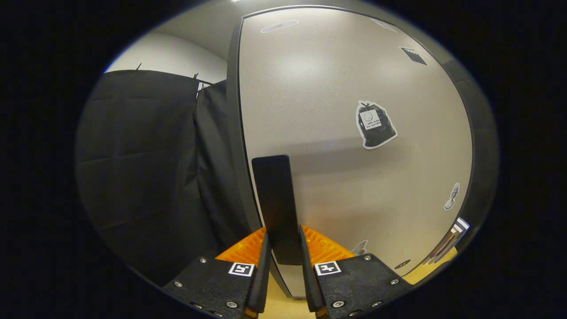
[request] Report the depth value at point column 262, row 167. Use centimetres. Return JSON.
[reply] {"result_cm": 11.5}
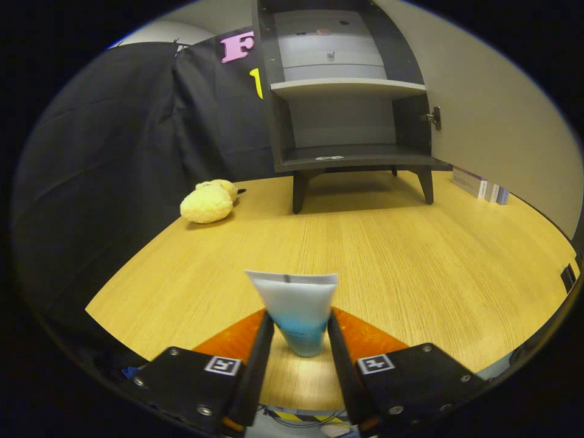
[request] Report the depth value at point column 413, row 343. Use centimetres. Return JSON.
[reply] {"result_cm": 13.1}
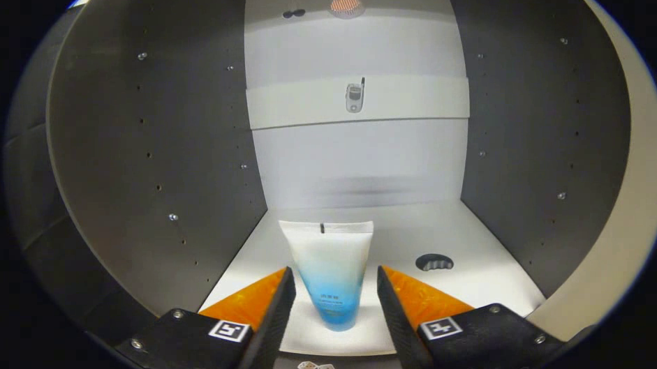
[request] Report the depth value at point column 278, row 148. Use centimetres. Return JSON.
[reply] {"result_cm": 34.9}
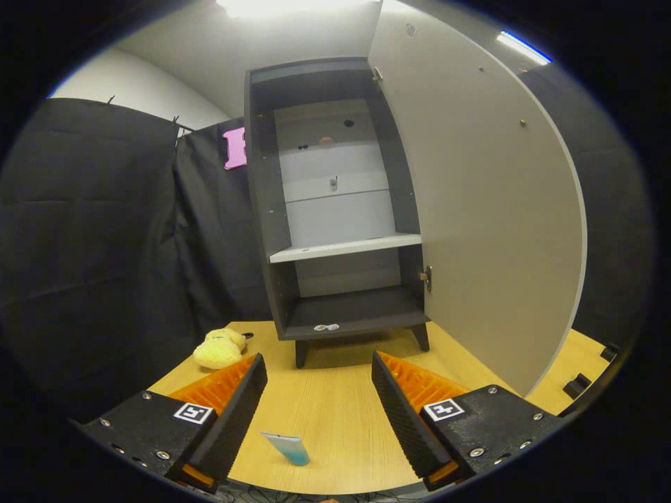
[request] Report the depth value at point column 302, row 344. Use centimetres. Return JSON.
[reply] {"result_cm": 50.5}
